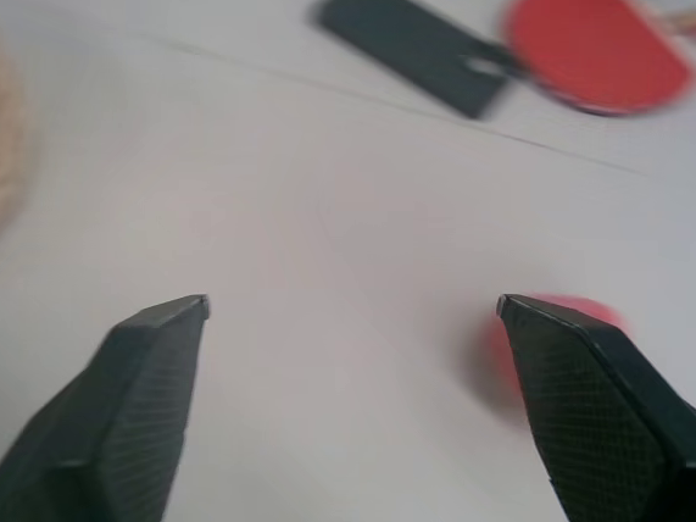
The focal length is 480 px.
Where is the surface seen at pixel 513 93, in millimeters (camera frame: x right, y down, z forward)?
(114, -116, 338)

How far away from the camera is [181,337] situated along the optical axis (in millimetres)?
83

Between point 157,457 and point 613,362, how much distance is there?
6.7 centimetres

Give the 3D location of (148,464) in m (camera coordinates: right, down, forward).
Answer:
(-0.028, 0.028, 0.065)

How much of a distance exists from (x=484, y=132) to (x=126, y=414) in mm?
302

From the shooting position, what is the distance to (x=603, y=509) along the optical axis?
6.7 centimetres

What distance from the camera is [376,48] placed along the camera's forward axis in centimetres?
33.1

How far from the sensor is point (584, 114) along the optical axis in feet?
1.138

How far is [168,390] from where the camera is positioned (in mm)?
74

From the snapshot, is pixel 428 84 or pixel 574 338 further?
pixel 428 84

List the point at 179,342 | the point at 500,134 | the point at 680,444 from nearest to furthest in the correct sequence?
the point at 680,444 < the point at 179,342 < the point at 500,134

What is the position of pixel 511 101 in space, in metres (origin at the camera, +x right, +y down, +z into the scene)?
(0.111, -0.109, 0.334)

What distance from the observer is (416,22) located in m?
0.347

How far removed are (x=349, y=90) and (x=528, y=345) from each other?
25.4 cm

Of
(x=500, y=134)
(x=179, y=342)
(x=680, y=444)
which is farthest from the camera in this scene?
(x=500, y=134)

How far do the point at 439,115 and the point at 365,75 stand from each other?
0.183ft

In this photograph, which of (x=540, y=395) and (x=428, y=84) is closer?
(x=540, y=395)

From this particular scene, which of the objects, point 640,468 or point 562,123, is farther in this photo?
point 562,123

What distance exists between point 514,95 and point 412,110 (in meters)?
0.079

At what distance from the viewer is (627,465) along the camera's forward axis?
0.206 ft

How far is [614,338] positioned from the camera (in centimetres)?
7.3

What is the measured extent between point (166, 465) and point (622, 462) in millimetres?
65

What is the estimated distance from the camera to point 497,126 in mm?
322
